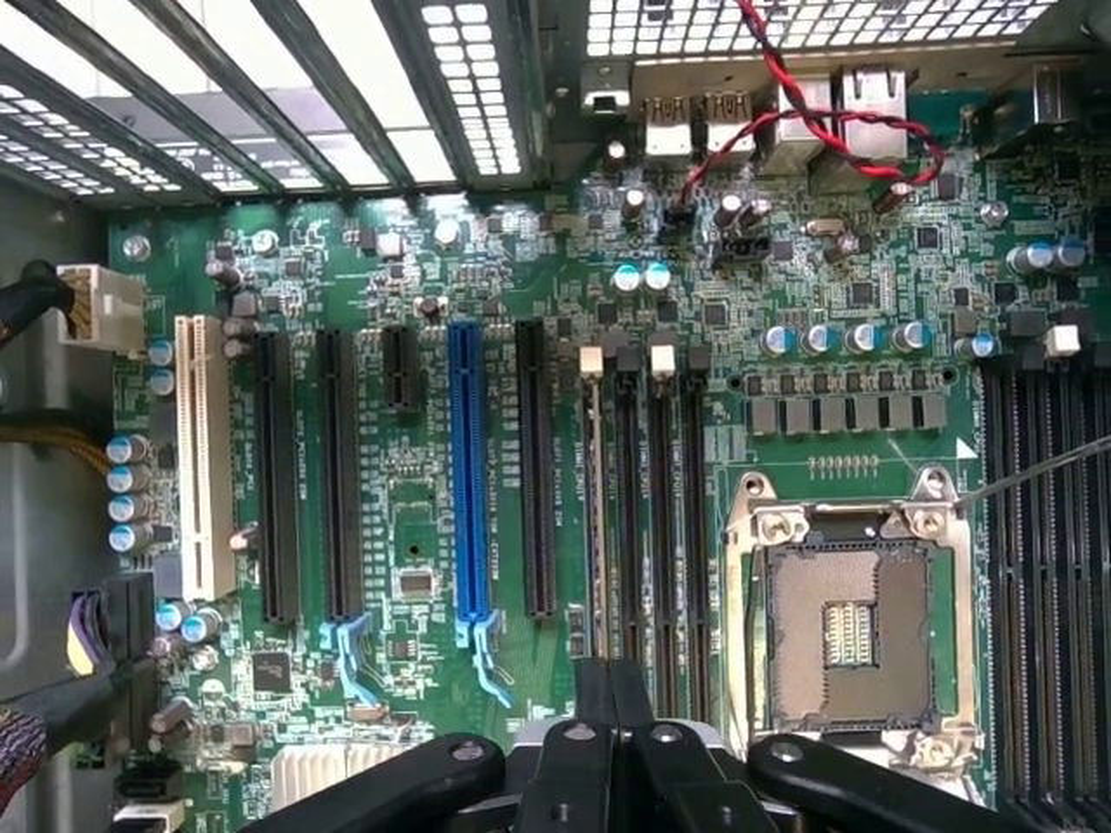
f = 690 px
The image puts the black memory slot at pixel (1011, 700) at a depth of 21 cm.
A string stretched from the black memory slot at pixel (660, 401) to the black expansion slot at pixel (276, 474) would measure 12 cm.
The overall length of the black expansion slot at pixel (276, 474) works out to 9 cm.
